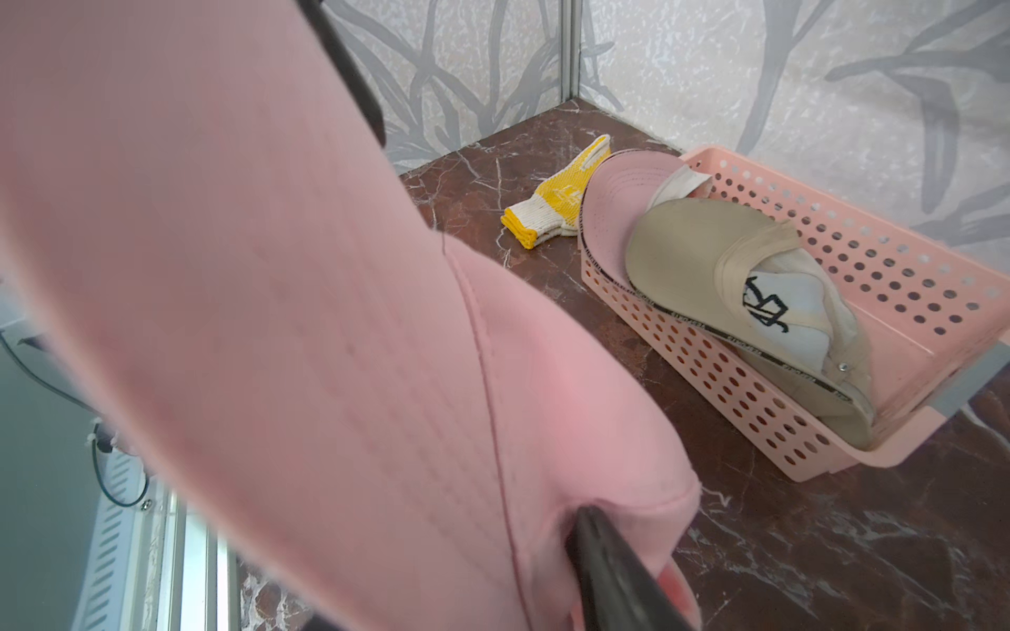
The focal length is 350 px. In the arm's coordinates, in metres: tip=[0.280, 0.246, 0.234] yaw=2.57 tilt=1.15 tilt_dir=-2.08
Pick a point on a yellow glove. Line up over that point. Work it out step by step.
Yellow glove: at (542, 217)
Going straight down, the gripper lands at: (537, 588)
Error right in the image: about 0.035 m
Error up in the image: about 0.389 m
Image right, in the arm's axes = (cos(yaw), sin(yaw)) = (cos(2.57), sin(2.57)) = (-0.841, 0.541)
Image up, in the arm's axes = (-sin(yaw), cos(yaw)) = (-0.541, -0.841)
Move = error right * image right + error up * image up = 0.035 * (-0.841, 0.541) + 0.389 * (-0.541, -0.841) = (-0.240, -0.308) m
Target = tip + move = (0.280, 0.246) + (-0.240, -0.308) = (0.040, -0.062) m
Distance to move = sqrt((-0.240)^2 + (-0.308)^2) = 0.390 m
Lined up before the move (within 0.02 m)? 0.390 >= 0.02, so no
